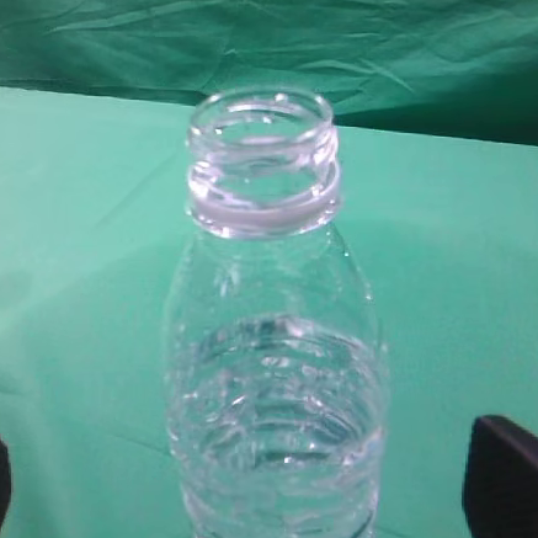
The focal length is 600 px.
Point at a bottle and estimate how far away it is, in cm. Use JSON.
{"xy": [277, 257], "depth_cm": 37.1}
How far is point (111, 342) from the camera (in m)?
0.331
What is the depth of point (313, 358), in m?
0.296
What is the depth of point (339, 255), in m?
0.378
